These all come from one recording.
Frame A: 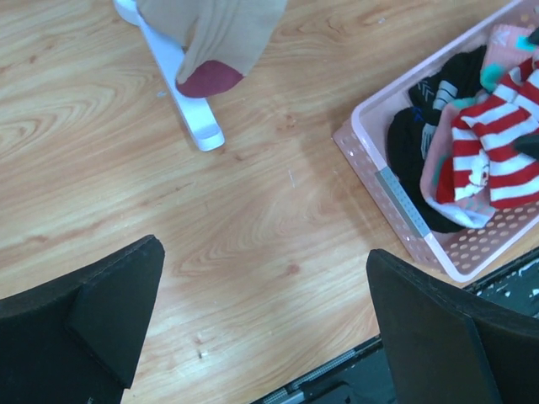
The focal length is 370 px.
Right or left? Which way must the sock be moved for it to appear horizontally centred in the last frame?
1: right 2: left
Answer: 2
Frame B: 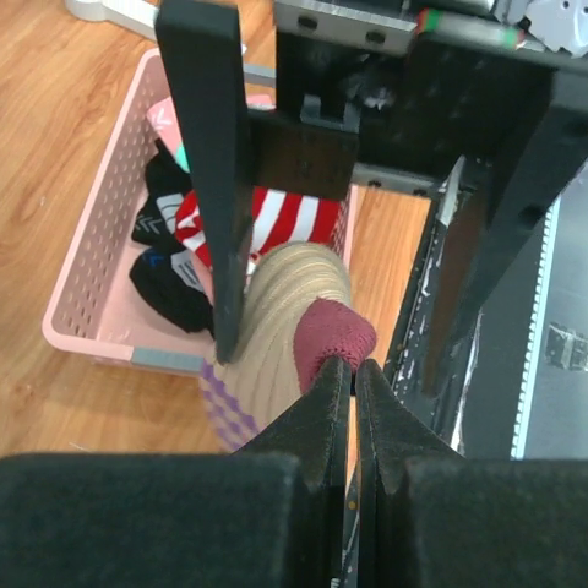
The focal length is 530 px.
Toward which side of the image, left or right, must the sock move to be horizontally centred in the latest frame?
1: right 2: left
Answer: 1
